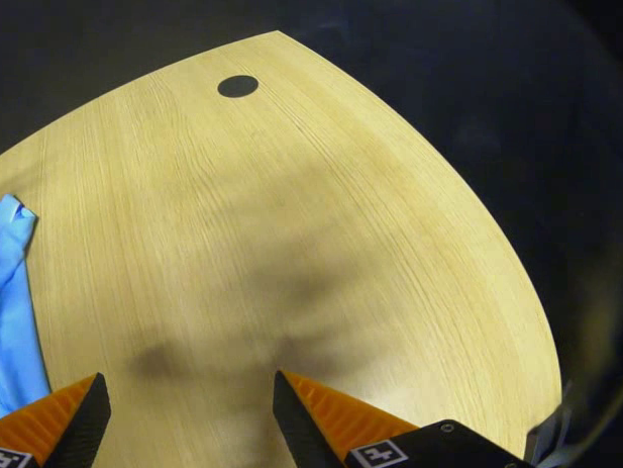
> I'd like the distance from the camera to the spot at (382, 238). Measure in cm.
27.7
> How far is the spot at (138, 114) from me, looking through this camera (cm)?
37.6
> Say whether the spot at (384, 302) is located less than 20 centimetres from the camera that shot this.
No.
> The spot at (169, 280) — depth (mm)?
256
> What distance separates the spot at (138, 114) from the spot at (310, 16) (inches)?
14.2
